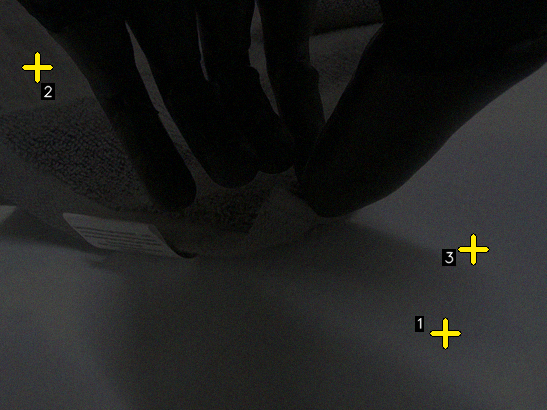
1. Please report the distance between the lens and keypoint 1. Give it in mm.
141 millimetres.
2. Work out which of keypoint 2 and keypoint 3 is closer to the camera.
Keypoint 3.
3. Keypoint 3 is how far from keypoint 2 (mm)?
583 millimetres.
